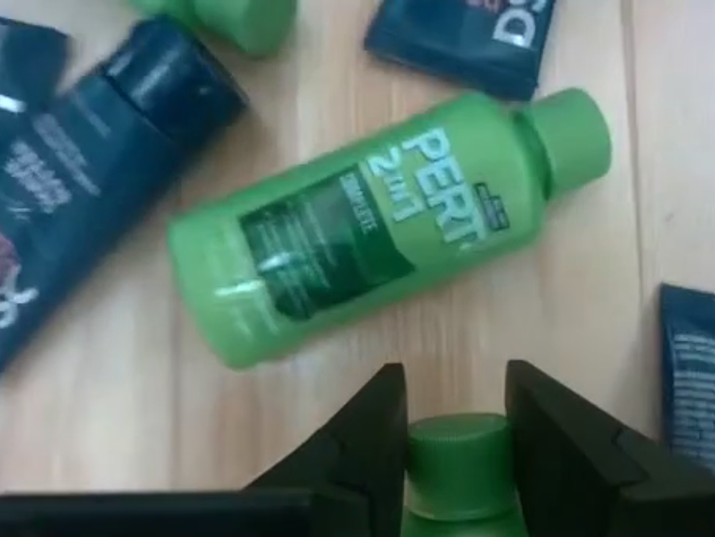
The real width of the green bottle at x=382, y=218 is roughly 3.4cm.
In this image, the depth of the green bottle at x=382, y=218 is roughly 10.7cm.
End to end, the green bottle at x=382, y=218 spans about 9.8cm.
